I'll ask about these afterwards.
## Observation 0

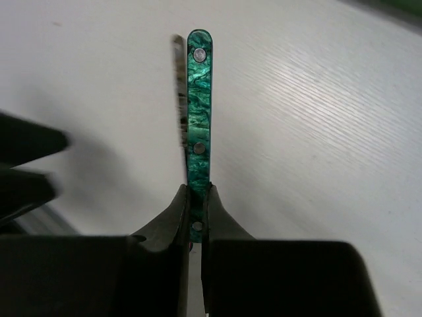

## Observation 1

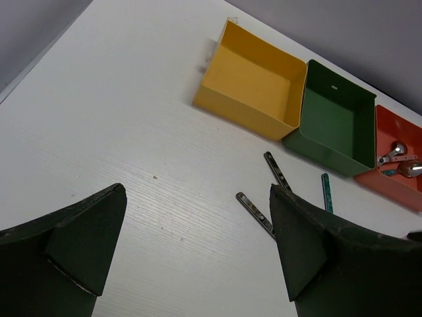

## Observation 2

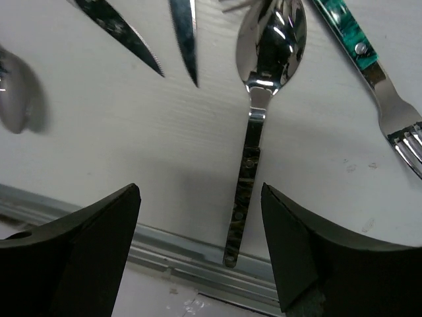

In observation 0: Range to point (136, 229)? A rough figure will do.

29 cm

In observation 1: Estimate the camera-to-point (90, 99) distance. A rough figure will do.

43 cm

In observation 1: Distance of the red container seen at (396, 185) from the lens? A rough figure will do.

52 cm

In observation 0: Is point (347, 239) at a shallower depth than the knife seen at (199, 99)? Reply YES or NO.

NO

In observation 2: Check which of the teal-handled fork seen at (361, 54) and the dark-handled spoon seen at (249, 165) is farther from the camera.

the dark-handled spoon

